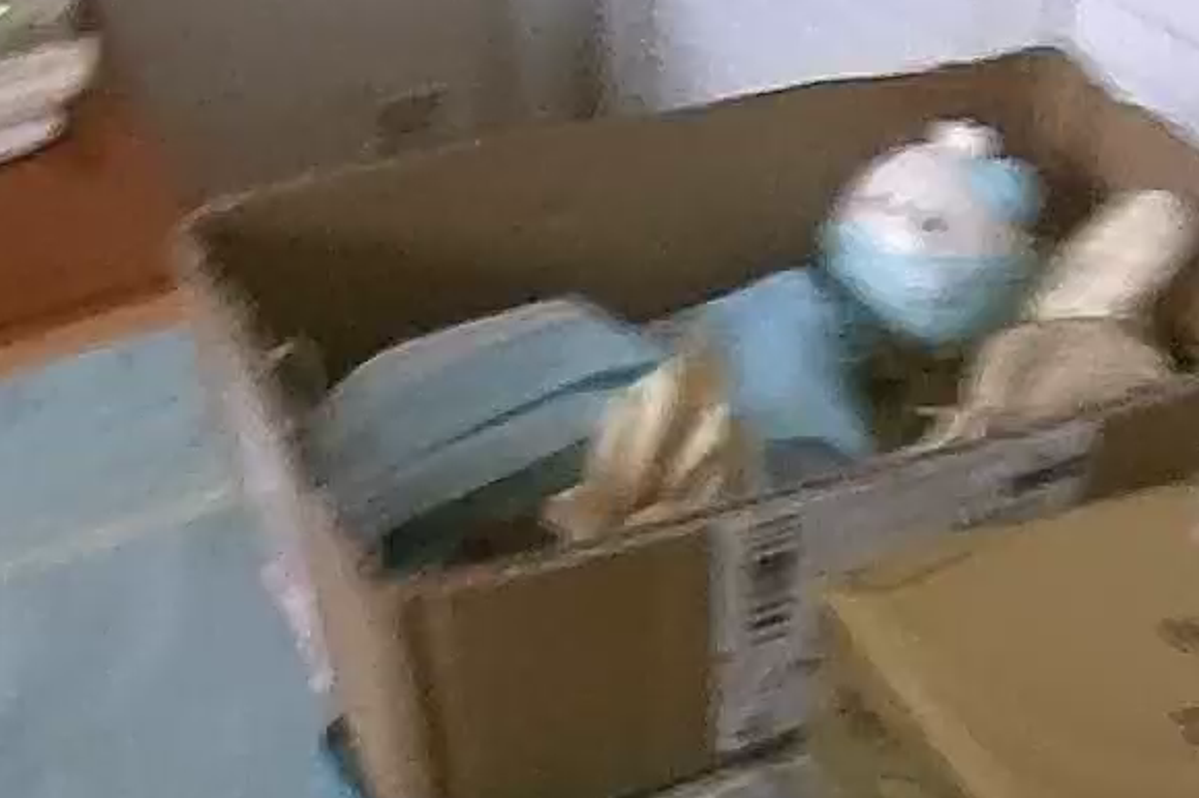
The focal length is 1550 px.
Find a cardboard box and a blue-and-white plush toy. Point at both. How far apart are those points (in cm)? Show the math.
Cardboard box: at (1154, 782), depth ≈ 20.7 cm
Blue-and-white plush toy: at (925, 240), depth ≈ 33.7 cm
Offset in the image plane ≈ 10.9 cm
Depth offset = 33.7 - 20.7 = 13.0 cm
Distance = √(offset in the image plane² + depth offset²) = √(10.9² + 13.0²) = 17.0 cm
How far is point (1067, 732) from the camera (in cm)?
21.5
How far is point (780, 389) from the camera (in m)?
0.32
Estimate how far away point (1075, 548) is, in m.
0.24
